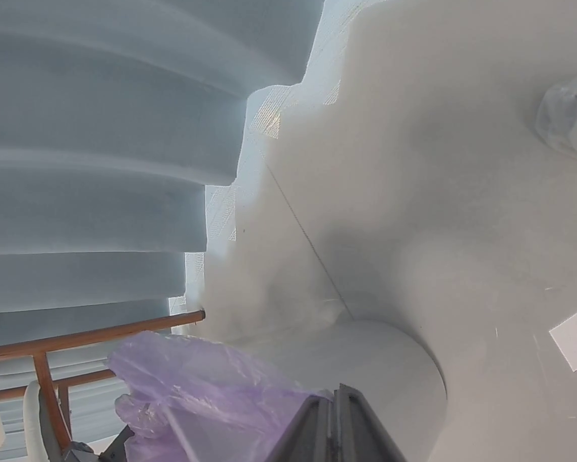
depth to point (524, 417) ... 0.141 m.
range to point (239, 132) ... 0.439 m.
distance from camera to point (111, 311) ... 0.645 m.
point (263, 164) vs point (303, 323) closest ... Point (303, 323).
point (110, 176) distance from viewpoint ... 0.422 m.
